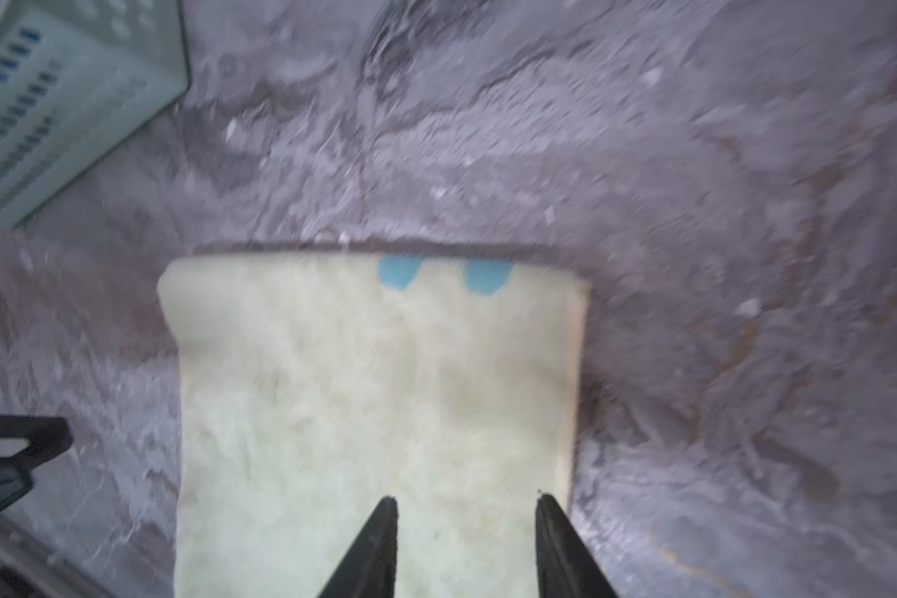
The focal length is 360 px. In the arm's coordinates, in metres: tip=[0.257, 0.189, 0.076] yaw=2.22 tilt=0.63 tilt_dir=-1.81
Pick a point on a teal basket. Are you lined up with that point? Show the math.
Teal basket: pixel (81, 62)
Going straight down, the gripper lands at: (523, 442)
Offset right in the image ≈ -0.241 m
Offset up in the image ≈ 0.185 m
Image right, in the arm's axes = (cos(yaw), sin(yaw)) = (cos(2.22), sin(2.22)) = (-0.605, 0.797)
Image up, in the arm's axes = (-sin(yaw), cos(yaw)) = (-0.797, -0.605)
Move = offset right * image right + offset up * image up = -0.241 * (-0.605, 0.797) + 0.185 * (-0.797, -0.605) = (-0.002, -0.304) m
New position = tip + move = (0.257, 0.189) + (-0.002, -0.304) = (0.255, -0.115) m
Distance to move = sqrt((-0.002)^2 + (-0.304)^2) = 0.304 m
Lined up (within 0.02 m)? 0.304 >= 0.02, so no
